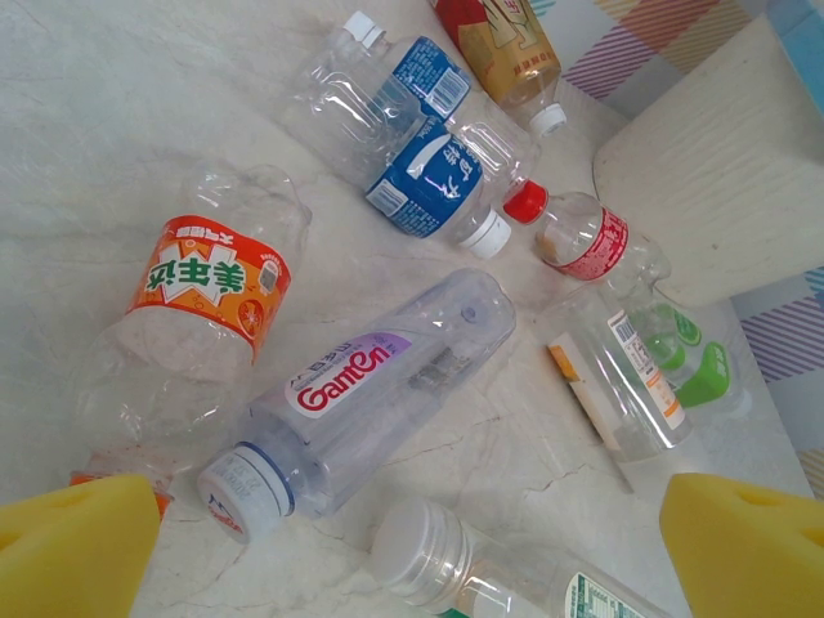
Reading this photo left to right like a line of text, which comes first, the orange-labelled bottle at (206,290) or the white-capped bottle at (438,554)?
=> the orange-labelled bottle
If the white-capped bottle at (438,554) had been mistakenly moved to exactly where the orange-labelled bottle at (206,290) is, which way would it need to go back in the image, left or right?
=> right
